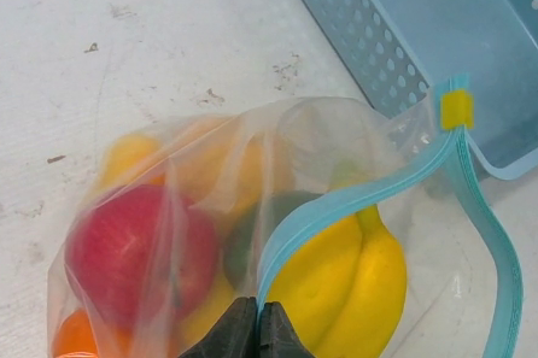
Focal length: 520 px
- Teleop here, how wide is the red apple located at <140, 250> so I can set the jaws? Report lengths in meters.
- Around 0.068 meters, I'd say.
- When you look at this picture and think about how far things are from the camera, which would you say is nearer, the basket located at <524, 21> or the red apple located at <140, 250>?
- The red apple sits closer.
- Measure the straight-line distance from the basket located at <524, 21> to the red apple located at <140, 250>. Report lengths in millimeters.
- 436 millimeters
